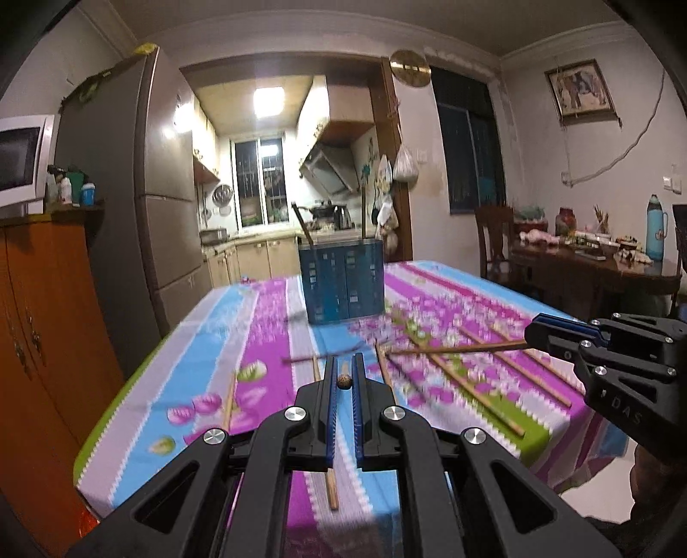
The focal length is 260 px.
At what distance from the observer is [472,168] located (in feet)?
6.103

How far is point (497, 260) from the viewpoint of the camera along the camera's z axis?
1.910 meters

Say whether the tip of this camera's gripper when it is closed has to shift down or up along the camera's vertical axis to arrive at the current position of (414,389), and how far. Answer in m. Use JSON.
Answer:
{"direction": "down", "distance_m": 0.074}

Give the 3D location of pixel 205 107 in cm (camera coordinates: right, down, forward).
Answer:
(-145.3, -195.2, 200.2)

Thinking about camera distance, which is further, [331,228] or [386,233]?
[331,228]

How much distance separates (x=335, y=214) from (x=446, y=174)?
100.6 centimetres

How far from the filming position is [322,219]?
242.8cm

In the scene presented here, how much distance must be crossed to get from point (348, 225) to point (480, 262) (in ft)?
3.868

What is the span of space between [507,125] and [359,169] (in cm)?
158.0

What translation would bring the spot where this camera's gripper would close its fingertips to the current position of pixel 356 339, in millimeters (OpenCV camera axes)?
(22, 39, 278)

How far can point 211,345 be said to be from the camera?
1.376ft

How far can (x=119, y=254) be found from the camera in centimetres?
71.8

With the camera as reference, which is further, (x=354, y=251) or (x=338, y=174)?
(x=338, y=174)

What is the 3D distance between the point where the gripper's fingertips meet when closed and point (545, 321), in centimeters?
13.6

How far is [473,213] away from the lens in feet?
6.094

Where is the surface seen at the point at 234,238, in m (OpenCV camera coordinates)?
(-1.395, -0.701, 3.175)

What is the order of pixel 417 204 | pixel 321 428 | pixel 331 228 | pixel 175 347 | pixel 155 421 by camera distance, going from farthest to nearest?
pixel 331 228, pixel 417 204, pixel 175 347, pixel 155 421, pixel 321 428

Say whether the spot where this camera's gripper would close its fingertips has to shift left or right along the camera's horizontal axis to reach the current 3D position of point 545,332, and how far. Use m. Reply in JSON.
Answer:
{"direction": "right", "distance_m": 0.130}

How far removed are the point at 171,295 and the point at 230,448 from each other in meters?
1.047

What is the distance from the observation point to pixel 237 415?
25.3 centimetres

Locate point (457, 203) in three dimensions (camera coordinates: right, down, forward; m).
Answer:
(0.901, -0.698, 1.854)

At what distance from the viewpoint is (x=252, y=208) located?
348.4 centimetres

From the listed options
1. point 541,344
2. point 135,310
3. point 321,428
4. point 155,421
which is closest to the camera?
point 321,428

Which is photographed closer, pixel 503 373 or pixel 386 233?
pixel 503 373

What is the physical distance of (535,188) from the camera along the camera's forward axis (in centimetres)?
180.3

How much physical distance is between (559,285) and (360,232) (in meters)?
1.436

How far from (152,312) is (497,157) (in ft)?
9.192
